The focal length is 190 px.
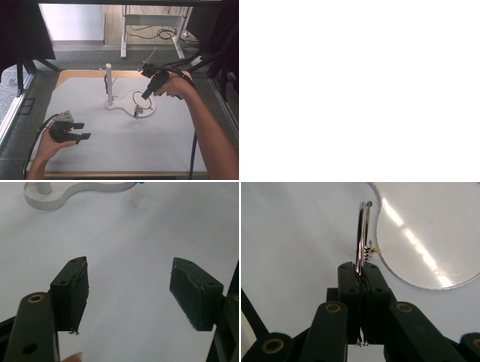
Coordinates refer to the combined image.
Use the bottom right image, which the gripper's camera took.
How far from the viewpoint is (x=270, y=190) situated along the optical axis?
305 mm

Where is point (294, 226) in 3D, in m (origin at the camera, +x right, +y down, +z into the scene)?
(-0.113, -0.077, 0.305)

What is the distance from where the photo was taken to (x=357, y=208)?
295 millimetres

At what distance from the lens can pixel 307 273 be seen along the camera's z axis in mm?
309

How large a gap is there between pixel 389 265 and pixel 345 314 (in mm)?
224

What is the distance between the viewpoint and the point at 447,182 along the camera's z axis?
0.908 feet

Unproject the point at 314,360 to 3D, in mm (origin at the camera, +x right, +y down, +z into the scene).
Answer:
(-12, 22, 47)

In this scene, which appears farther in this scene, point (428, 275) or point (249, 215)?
point (249, 215)

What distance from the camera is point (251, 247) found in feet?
1.031

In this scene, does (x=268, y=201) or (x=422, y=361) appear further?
(x=268, y=201)

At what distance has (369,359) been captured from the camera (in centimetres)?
31.1

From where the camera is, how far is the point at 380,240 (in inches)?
11.18

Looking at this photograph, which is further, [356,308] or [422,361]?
[356,308]

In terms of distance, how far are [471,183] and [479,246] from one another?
0.293ft

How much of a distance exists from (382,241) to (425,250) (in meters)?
0.063

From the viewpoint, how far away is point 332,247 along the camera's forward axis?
0.993 ft

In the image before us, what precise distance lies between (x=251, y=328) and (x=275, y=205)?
272 millimetres
